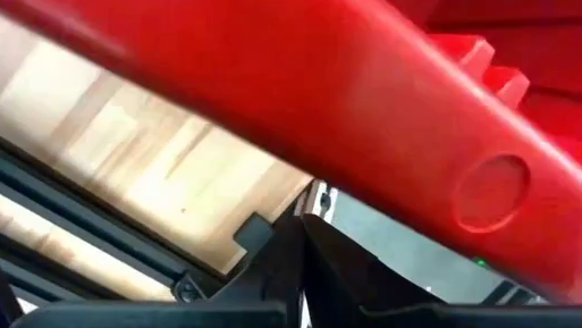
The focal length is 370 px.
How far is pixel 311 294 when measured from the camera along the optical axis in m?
0.088

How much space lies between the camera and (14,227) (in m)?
0.217

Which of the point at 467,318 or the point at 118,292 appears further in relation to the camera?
the point at 118,292

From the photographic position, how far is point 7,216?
0.213 meters

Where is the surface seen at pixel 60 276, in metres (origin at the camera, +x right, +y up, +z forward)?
(-0.151, -0.074, 0.230)

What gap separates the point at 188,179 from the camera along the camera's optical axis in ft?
0.801

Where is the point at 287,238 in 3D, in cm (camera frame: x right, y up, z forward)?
(-0.1, -1.7, 8.6)

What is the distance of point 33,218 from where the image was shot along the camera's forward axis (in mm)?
218

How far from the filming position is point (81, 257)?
235mm

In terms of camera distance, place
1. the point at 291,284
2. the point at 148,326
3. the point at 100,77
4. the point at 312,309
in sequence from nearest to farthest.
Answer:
the point at 148,326 < the point at 291,284 < the point at 312,309 < the point at 100,77

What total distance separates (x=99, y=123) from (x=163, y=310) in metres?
0.214

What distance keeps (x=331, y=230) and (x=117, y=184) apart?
7.34 inches

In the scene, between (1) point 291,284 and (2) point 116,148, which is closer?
(1) point 291,284

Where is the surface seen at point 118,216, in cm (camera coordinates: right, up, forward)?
(-11.4, -3.5, 23.6)

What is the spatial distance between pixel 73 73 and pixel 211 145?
3.58 inches

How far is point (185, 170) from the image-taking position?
0.241 meters

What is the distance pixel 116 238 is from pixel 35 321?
0.223 meters

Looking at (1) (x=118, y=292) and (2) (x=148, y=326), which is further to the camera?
(1) (x=118, y=292)

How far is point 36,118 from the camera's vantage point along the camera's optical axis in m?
0.206

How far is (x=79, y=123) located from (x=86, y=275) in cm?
10.5

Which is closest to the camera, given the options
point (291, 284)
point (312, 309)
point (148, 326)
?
point (148, 326)

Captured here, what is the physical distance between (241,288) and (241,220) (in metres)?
0.205

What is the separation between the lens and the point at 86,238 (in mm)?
227
